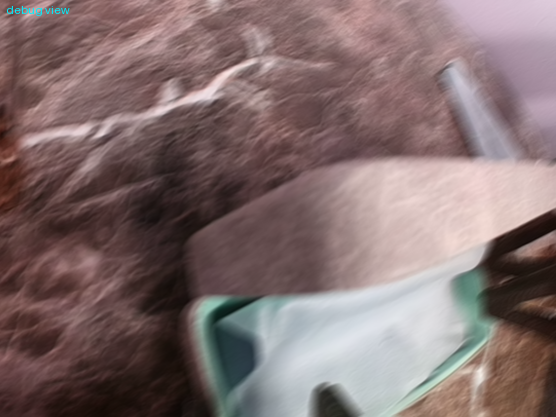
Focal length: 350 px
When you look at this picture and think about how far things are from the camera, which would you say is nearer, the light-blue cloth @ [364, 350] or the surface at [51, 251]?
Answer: the surface at [51, 251]
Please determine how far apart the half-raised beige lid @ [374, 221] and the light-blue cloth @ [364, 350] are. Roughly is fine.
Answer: 10 cm
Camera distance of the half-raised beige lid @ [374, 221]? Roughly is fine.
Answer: 4 cm
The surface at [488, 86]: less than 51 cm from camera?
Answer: yep
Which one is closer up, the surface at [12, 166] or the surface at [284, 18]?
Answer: the surface at [12, 166]
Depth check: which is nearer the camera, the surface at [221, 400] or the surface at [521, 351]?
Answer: the surface at [221, 400]
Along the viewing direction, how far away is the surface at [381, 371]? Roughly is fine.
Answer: 13 cm
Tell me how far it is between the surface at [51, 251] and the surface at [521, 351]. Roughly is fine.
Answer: 30 cm
